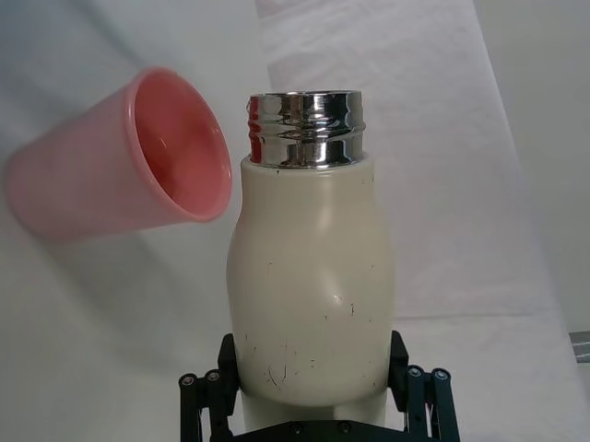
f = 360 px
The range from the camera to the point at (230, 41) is 43.8 cm.
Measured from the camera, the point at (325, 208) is 11.6 cm away.
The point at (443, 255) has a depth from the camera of 49.7 cm.
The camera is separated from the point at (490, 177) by 48.7 cm.
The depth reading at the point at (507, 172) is 48.1 cm.
